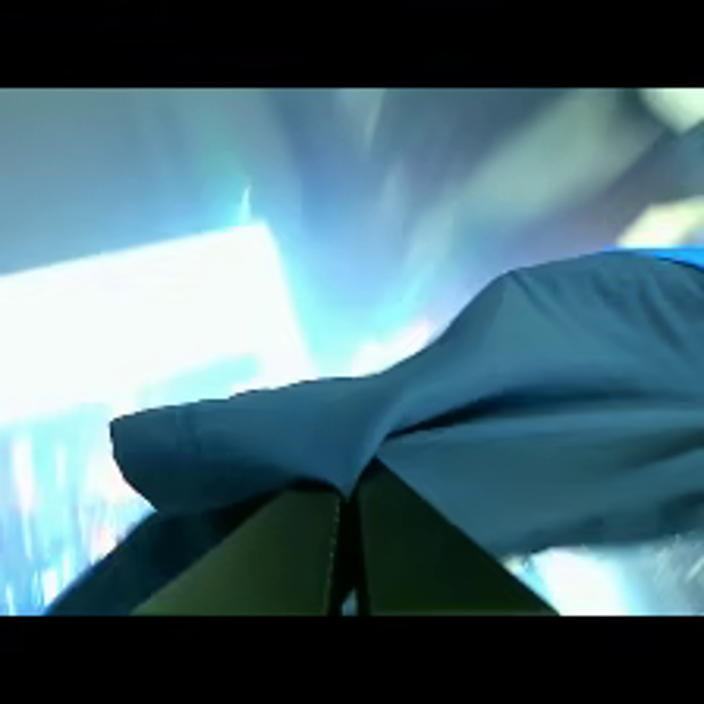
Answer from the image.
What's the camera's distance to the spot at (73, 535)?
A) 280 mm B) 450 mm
B
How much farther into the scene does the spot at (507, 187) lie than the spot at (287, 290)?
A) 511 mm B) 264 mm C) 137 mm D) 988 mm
C
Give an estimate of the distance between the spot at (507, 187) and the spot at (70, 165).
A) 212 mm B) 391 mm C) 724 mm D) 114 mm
B
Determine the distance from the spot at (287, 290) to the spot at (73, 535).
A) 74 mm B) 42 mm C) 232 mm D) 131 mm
C
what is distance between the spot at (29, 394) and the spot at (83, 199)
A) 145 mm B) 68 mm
A
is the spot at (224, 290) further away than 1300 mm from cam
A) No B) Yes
A
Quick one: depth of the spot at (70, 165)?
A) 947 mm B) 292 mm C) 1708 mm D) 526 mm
D
